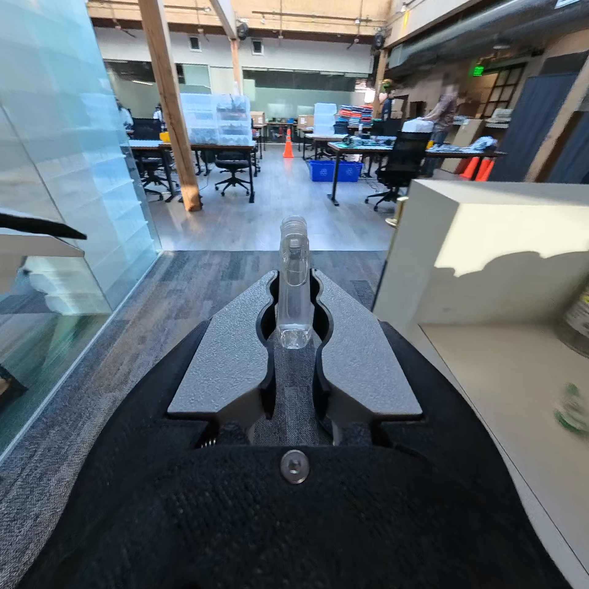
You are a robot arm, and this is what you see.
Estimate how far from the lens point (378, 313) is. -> 57.0 cm.
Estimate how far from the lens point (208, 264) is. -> 227.0 cm.
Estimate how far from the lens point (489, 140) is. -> 344.8 cm.
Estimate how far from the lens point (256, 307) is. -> 10.1 cm.
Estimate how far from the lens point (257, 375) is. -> 7.3 cm.
